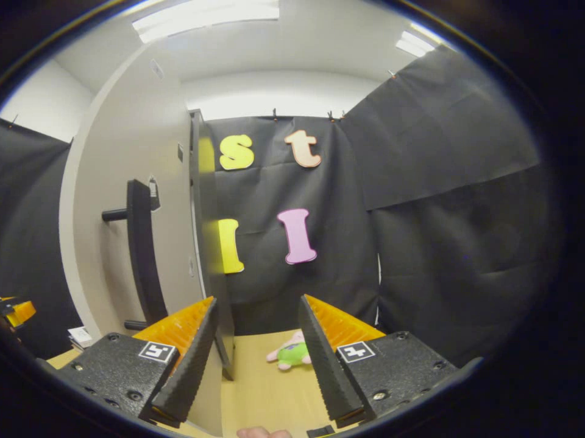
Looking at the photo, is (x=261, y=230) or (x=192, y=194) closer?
(x=192, y=194)

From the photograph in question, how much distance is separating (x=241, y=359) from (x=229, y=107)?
157.0 cm

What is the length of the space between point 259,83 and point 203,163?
3.896ft

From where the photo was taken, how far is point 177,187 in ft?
1.065

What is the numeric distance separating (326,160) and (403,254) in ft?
2.219

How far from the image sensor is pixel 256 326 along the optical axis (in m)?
0.841

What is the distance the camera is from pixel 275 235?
3.115ft

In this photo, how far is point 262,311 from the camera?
869 mm

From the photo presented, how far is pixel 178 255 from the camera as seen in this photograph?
28.5 centimetres

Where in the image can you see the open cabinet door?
[134, 201]

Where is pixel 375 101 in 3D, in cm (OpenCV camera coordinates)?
(45.4, -66.1, 75.1)

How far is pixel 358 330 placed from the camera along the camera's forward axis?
92 mm

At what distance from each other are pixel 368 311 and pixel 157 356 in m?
1.142

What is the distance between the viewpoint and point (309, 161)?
3.390 feet

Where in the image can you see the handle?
(141, 249)

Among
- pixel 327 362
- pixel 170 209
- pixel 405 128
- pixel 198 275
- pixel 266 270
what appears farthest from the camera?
pixel 266 270

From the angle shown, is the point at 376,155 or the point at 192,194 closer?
the point at 192,194

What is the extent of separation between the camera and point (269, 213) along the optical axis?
97.1 cm

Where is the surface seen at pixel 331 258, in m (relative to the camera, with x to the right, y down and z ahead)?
(0.200, 0.221, 0.957)
